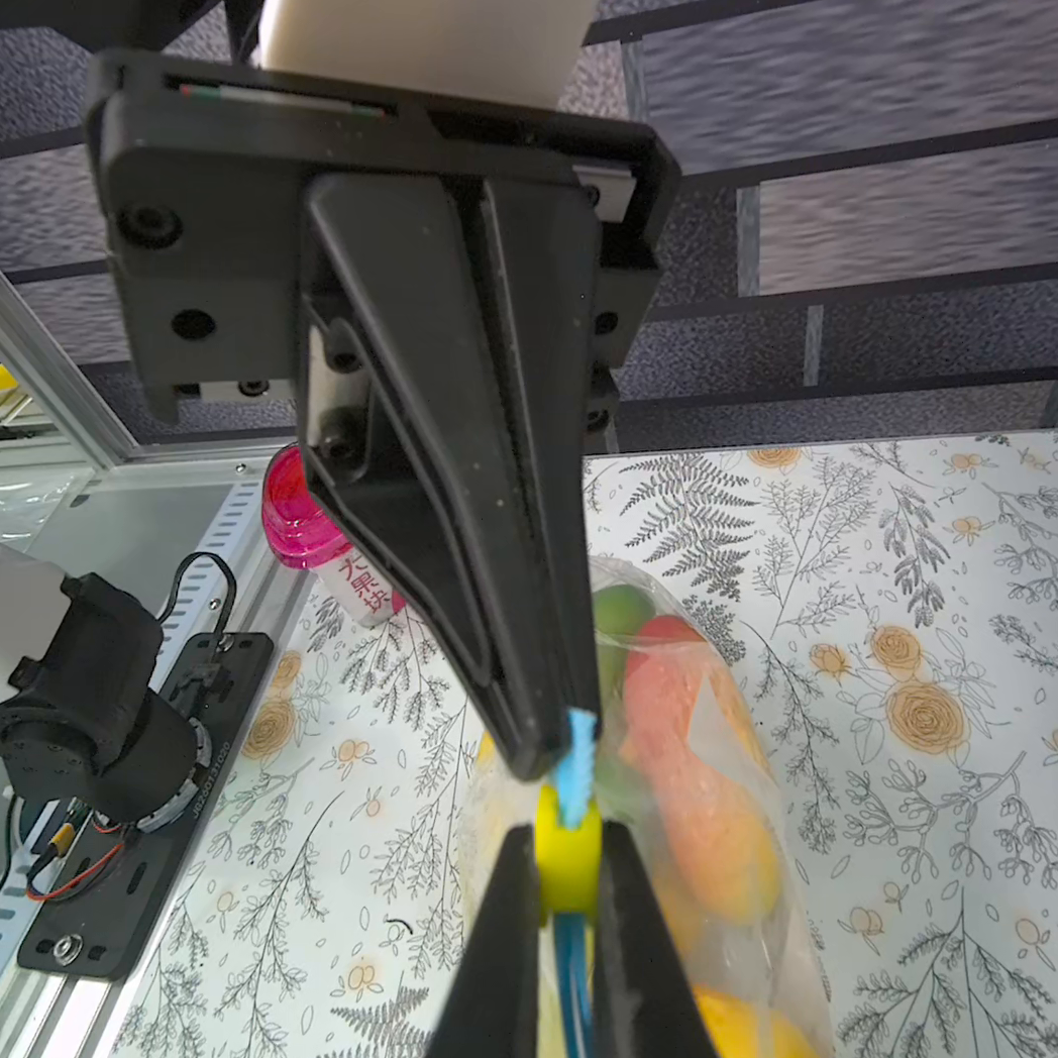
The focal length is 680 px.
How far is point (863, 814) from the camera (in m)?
0.346
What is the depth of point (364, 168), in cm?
9.7
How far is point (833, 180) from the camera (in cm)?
43.9
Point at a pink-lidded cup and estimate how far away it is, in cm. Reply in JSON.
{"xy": [308, 542], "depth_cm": 41.0}
